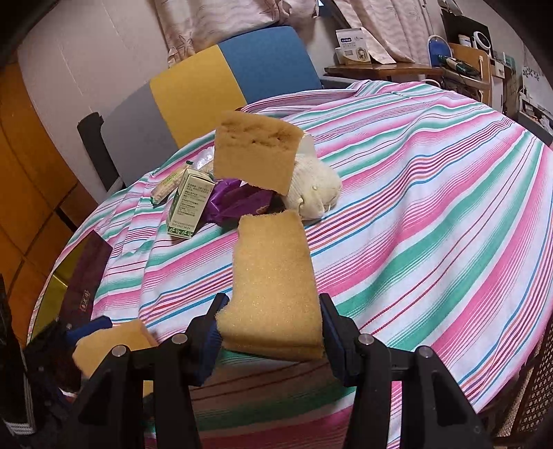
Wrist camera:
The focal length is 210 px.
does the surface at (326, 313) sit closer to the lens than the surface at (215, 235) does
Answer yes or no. Yes.
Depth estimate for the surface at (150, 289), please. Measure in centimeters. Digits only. 19.5
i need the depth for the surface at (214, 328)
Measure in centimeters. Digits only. 8.7
